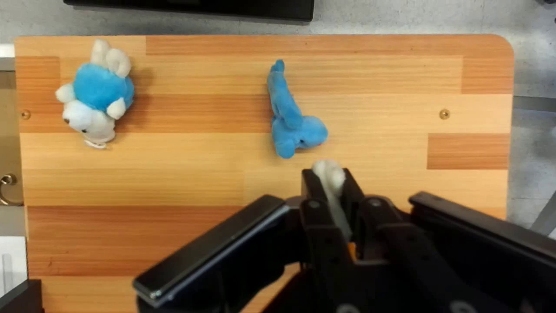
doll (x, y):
(332, 177)
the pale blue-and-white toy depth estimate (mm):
235
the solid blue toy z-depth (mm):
220
